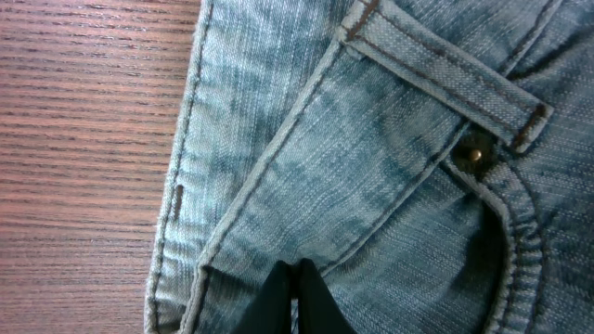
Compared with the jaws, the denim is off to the right.
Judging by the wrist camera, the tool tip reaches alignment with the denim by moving up.
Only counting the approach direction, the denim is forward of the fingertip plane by 0.007 meters.
